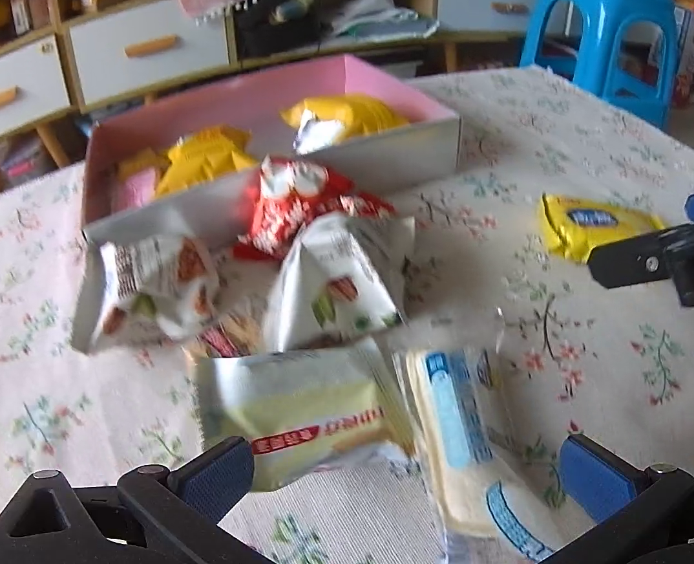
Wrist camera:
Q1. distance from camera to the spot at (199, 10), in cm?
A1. Maybe 94.0 cm.

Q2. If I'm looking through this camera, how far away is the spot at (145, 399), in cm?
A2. The camera is 21.2 cm from the spot at (145, 399).

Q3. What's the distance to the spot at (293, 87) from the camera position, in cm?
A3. That's 44.1 cm.

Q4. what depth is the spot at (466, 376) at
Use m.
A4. Depth: 0.182 m.

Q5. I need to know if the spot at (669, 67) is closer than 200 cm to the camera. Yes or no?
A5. Yes.

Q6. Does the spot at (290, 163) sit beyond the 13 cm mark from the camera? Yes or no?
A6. Yes.

